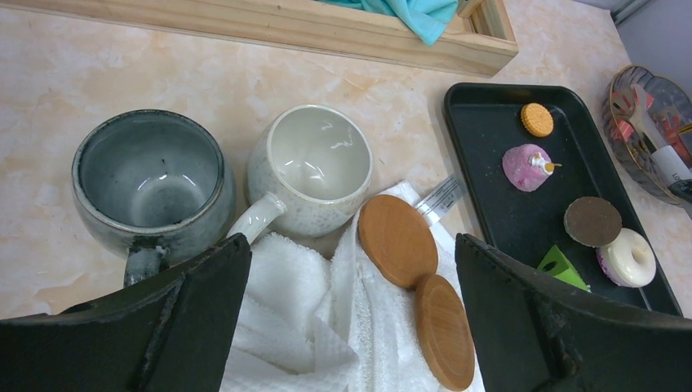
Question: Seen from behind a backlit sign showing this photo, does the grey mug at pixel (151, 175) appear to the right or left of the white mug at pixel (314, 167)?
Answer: right

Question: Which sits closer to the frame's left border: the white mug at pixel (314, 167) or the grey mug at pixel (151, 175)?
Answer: the grey mug

